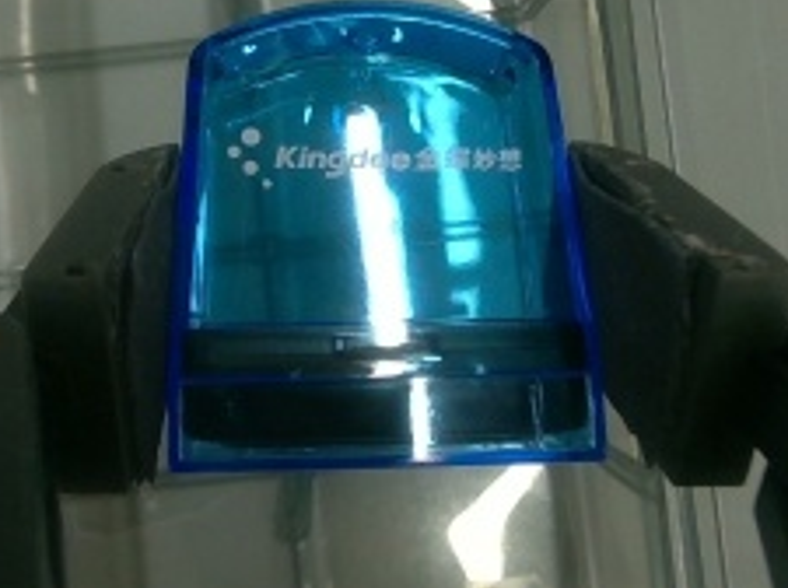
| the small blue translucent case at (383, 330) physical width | 4.7 centimetres |
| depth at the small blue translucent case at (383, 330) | 8.4 centimetres |
